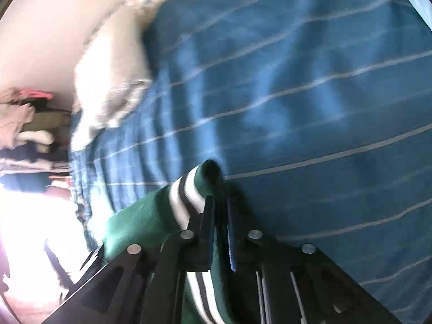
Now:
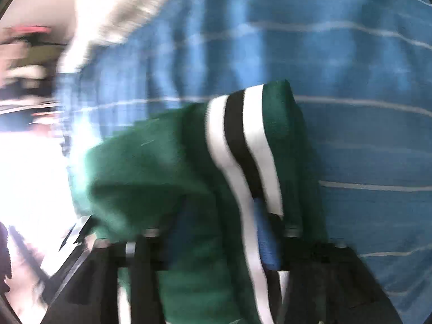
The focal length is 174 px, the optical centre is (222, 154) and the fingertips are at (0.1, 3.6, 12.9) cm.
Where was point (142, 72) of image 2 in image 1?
[137, 159]
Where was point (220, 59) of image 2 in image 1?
[189, 150]
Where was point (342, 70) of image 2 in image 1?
[279, 140]
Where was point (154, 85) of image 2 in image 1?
[148, 172]
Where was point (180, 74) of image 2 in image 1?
[164, 163]
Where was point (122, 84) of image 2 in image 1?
[124, 168]
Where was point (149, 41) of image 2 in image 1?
[138, 131]
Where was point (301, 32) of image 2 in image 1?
[243, 113]
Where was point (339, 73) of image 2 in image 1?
[276, 143]
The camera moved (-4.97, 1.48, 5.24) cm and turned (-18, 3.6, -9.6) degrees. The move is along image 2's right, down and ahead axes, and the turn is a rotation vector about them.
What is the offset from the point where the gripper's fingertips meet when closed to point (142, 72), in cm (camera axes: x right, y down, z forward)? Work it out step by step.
In image 1: (137, 159)
Lens distortion: too large to triangulate
Depth by eye ≈ 22.3 cm
Right of the camera ≈ -12.3 cm
Down from the camera ≈ -12.6 cm
From the fingertips = (right, down, depth) - fingertips = (-12.3, -12.6, 22.3) - (0.1, 3.6, 12.9) = (-12.4, -16.2, 9.4) cm
Would closing now pinch that exact spot? no
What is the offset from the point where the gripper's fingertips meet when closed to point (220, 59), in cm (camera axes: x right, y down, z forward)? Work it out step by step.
In image 1: (189, 150)
Lens distortion: noticeable, but triangulation still works here
Corrected for the turn = (189, 150) rotated by (18, -3.6, 9.6) degrees = (181, 86)
Shift in x = 181 - 220 = -39 px
Pixels from centre = 181 - 222 = -41 px
Depth = (focal length × move right - pixels from centre × move ahead) / shift = (174 × (-4.97) - (-41) × 5.24) / (-39) = (-864.78 - (-214.84)) / (-39) = -649.94 / (-39) = 16.7 cm
Right of the camera ≈ -0.3 cm
Down from the camera ≈ -10.2 cm
From the fingertips = (right, down, depth) - fingertips = (-0.3, -10.2, 16.7) - (0.1, 3.6, 12.9) = (-0.4, -13.8, 3.8) cm
Would closing now pinch that exact spot? no
